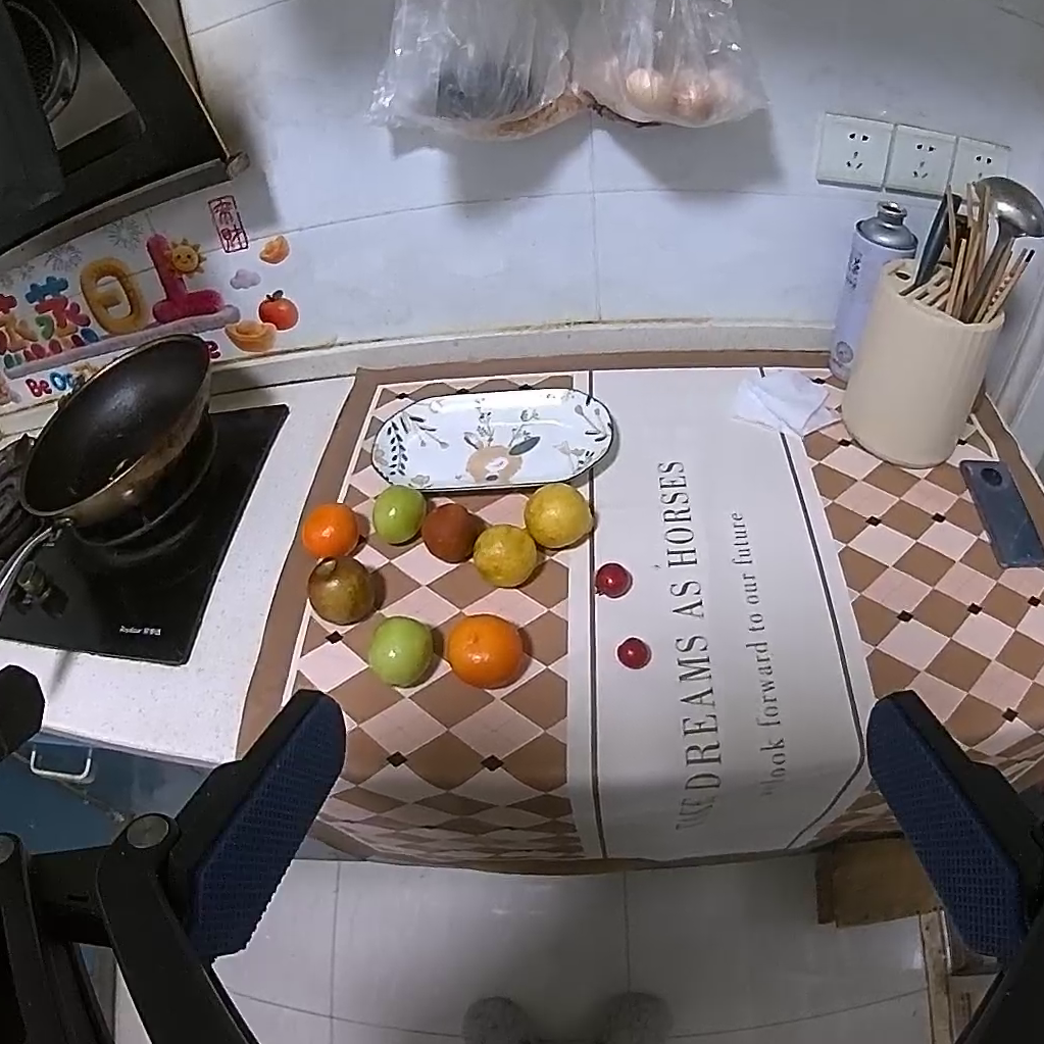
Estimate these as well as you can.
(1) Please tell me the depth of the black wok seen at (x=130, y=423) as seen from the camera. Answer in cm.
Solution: 67.4 cm
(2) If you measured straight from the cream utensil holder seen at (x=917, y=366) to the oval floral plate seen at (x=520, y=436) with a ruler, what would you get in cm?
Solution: 44.6 cm
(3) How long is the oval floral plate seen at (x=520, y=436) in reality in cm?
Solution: 27.8 cm
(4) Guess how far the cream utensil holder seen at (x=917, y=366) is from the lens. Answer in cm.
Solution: 58.5 cm
